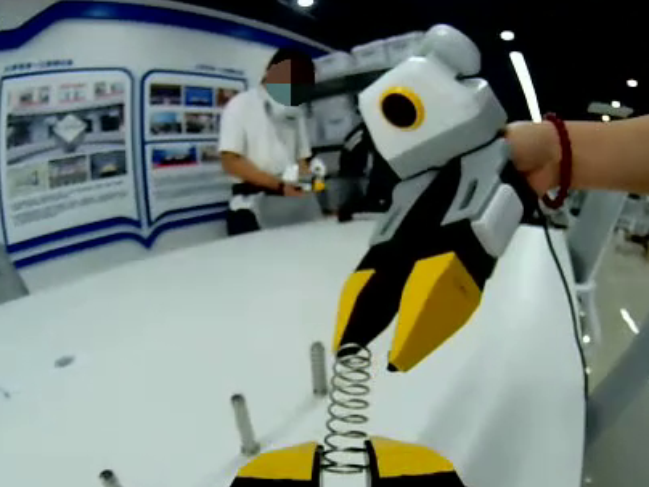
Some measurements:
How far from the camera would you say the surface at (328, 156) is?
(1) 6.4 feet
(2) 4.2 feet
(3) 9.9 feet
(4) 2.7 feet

3

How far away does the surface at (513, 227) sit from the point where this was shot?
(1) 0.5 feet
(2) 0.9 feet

1

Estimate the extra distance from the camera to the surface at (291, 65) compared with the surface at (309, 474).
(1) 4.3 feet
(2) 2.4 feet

1

